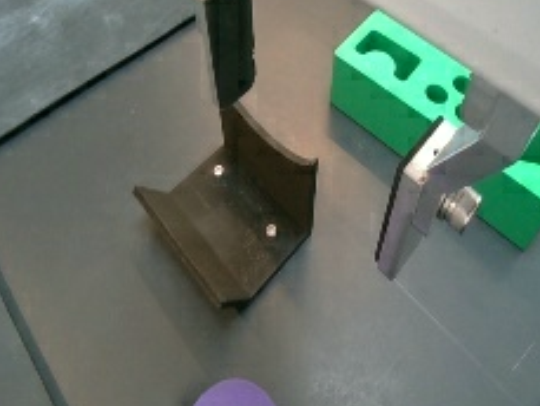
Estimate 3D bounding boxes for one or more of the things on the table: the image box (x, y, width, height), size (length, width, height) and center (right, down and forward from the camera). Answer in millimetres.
- black plastic bracket: [134, 104, 184, 203], [119, 105, 61], [-40, 7, 324] mm

